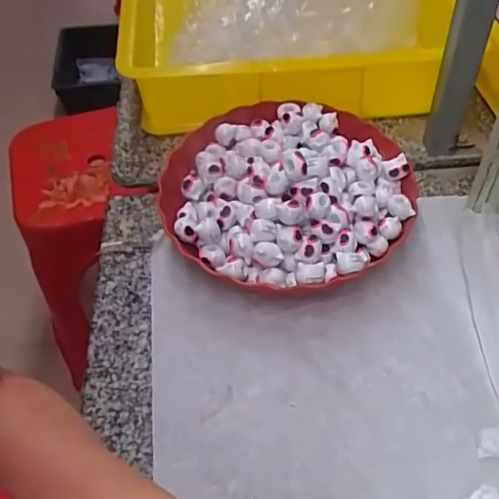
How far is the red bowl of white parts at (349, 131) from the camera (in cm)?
52.6
